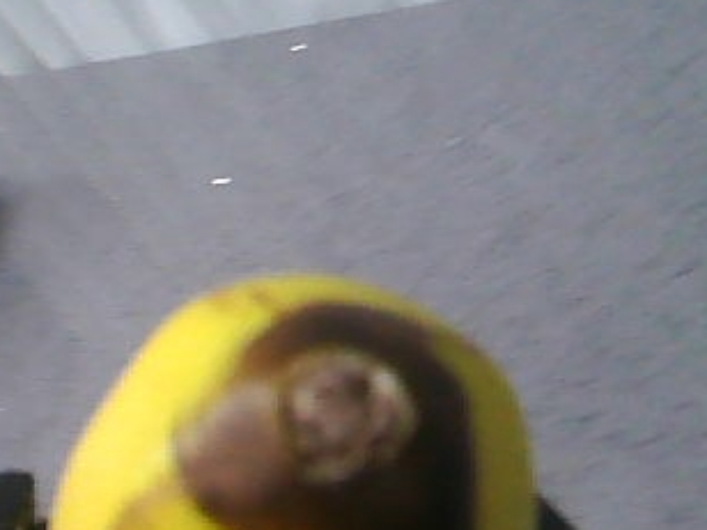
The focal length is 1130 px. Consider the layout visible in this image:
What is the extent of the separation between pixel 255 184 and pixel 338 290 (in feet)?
2.123

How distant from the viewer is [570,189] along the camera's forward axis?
560 millimetres

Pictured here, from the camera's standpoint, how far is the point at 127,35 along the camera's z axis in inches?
39.02

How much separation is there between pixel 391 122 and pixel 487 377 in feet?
2.022

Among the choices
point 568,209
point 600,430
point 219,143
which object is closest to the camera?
point 600,430

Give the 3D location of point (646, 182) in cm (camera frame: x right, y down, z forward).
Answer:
(13.2, -3.8, 53.4)

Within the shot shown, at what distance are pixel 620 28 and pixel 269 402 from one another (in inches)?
23.47

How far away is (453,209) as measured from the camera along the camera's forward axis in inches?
23.46

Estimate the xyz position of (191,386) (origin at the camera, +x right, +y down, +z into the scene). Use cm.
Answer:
(-1.1, 0.8, 7.7)

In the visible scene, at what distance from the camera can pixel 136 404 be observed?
8.0cm

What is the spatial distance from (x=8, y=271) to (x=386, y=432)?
0.798 metres

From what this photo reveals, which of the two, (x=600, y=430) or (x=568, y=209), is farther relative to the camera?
(x=568, y=209)

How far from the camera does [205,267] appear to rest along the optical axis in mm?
686

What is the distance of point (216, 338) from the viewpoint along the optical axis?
0.080 metres

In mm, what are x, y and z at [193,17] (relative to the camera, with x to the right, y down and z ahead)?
(-131, -204, 917)

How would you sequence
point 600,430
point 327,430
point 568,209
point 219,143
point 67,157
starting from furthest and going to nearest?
point 67,157 > point 219,143 > point 568,209 > point 600,430 > point 327,430

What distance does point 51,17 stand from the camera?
1.032 meters

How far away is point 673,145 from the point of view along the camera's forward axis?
0.543 metres

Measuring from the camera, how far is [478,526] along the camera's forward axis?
3.00 inches

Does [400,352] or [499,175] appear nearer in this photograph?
[400,352]

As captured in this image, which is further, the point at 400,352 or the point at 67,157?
the point at 67,157

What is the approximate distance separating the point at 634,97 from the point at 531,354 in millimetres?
165

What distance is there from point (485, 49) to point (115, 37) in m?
0.433
